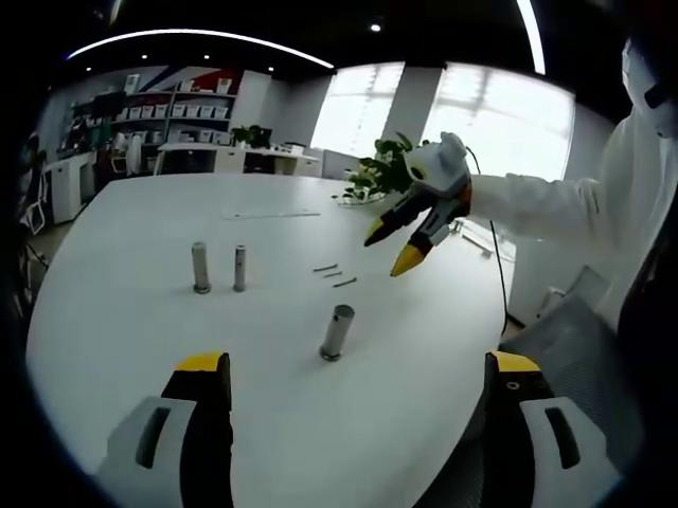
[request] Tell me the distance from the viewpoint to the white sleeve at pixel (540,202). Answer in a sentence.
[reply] The depth is 22.6 cm.
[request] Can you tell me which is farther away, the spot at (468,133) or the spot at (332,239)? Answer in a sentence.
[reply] My answer is the spot at (468,133).
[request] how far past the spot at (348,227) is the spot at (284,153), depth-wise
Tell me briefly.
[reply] by 248.1 cm
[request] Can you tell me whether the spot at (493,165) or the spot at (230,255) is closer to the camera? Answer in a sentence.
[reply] It looks like the spot at (230,255) is nearer.
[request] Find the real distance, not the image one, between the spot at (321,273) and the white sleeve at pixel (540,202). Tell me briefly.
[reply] Just about 36.7 cm.
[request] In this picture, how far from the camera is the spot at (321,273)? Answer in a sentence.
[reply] The depth is 37.5 cm.
